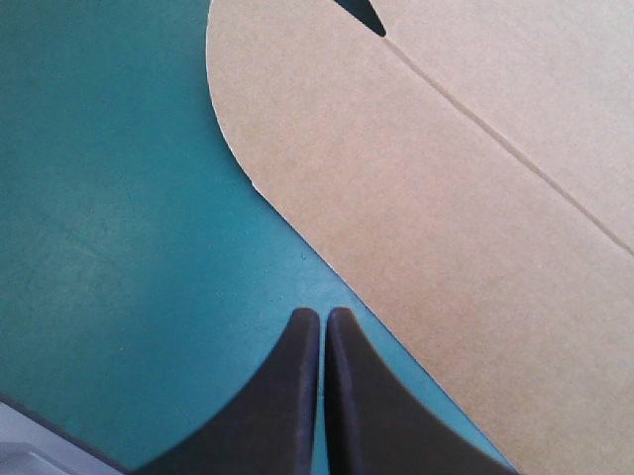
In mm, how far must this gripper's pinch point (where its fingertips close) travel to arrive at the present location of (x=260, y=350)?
126

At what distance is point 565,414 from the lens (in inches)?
8.54

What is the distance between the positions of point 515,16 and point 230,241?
0.642 feet

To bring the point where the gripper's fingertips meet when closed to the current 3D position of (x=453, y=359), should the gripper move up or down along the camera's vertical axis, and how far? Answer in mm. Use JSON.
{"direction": "down", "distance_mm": 35}

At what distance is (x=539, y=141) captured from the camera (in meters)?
0.249

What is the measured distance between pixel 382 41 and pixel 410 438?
243 millimetres

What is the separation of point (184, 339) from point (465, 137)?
0.579 ft

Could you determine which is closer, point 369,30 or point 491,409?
point 491,409

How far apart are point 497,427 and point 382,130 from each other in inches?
6.02

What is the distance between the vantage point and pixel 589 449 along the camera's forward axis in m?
0.212

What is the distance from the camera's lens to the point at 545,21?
0.865ft

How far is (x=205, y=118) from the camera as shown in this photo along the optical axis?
27.4cm

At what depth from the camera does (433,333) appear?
23.2cm

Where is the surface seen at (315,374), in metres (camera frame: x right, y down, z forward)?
(0.000, 0.030, 0.093)

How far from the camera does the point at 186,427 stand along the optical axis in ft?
0.772

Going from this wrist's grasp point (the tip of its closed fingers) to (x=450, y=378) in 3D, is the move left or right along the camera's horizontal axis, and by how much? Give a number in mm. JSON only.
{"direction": "right", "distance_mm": 61}

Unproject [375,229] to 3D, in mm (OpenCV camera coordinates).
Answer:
(31, 7, 248)

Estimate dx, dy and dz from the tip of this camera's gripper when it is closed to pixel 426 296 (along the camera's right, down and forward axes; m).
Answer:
(0.052, 0.007, 0.115)

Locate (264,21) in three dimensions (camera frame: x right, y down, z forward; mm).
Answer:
(-29, -112, 285)

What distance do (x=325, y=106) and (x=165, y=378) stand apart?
0.163m

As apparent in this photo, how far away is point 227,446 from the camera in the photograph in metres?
0.065

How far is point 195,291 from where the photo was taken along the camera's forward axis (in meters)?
0.252
